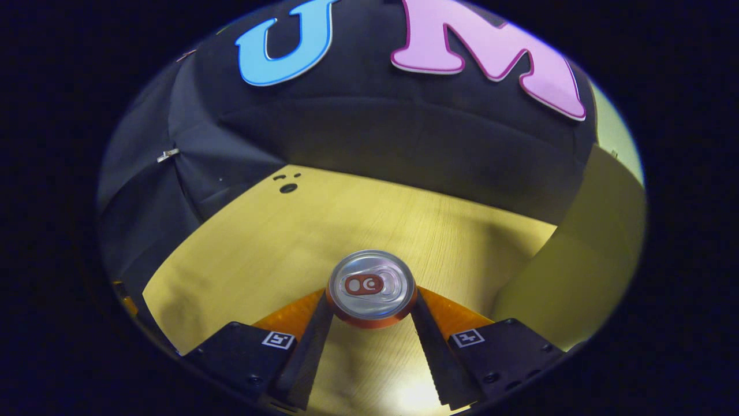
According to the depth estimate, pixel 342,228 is 0.370m from the camera.
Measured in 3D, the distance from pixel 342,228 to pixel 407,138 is 0.247m.
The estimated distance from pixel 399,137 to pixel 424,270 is 0.293m.
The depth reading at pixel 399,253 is 0.312m.
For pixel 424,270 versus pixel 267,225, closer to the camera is pixel 424,270.
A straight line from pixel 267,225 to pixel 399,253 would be 0.300m long.
